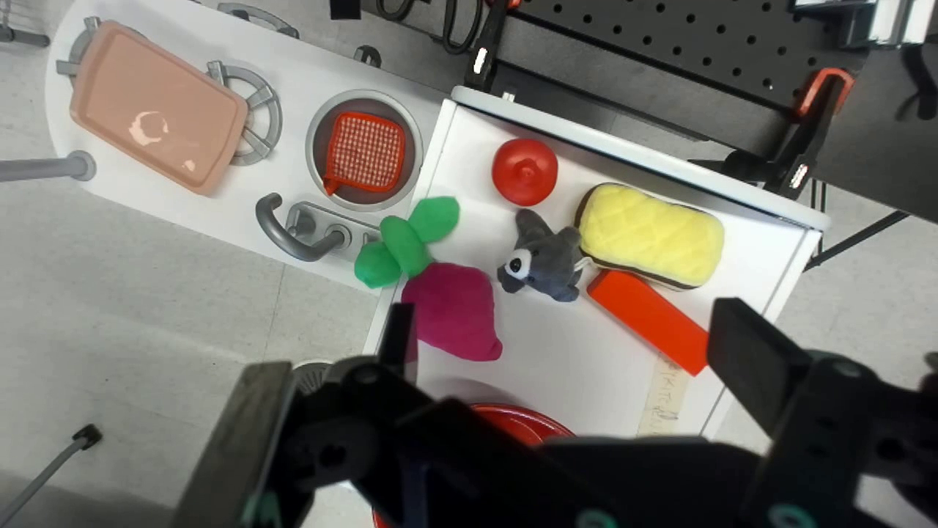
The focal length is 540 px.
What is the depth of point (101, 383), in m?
1.387
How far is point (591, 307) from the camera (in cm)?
37.1
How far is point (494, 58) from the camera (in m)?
0.425
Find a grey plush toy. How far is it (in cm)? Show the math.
Location: (545, 266)
Endpoints: (515, 250), (581, 271)
Size in pixels = sqrt((581 - 515)^2 + (271 - 250)^2) = 69 px
Physical size ≈ 4.1 cm
Depth = focal length * physical size / size in pixels = 540 * 4.1 / 69 = 32.1 cm
